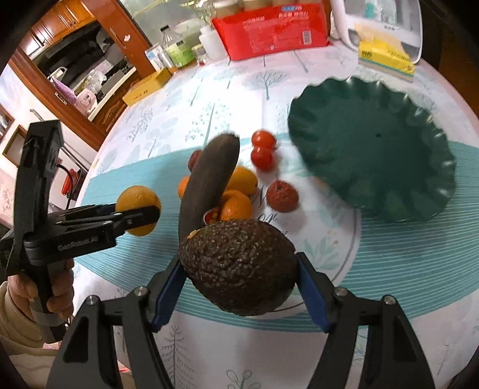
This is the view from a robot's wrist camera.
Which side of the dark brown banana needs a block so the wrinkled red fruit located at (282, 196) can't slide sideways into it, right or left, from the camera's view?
right
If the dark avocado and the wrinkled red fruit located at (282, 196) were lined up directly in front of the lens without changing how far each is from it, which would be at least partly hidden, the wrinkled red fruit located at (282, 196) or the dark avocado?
the wrinkled red fruit
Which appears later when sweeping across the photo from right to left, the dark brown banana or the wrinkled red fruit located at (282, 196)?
the dark brown banana
